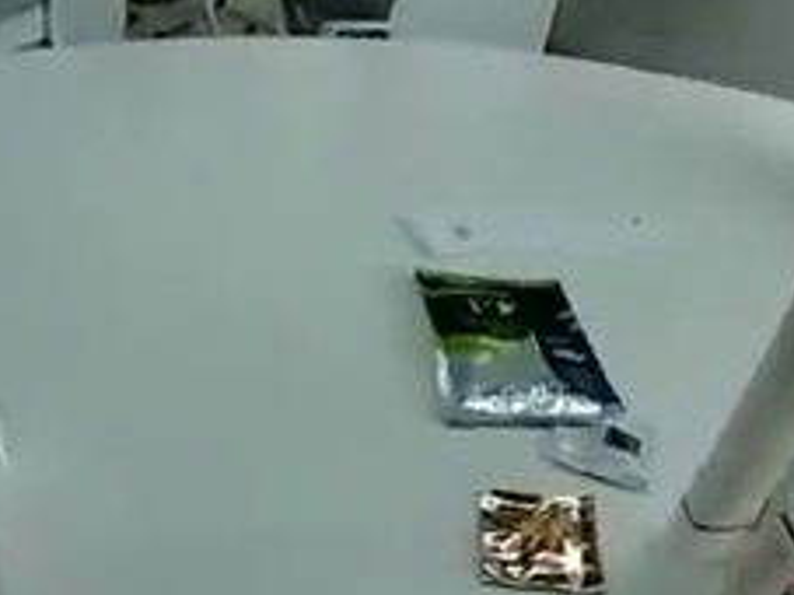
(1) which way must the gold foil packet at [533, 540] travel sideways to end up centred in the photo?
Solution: left
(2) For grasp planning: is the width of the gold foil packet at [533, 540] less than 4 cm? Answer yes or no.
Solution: no
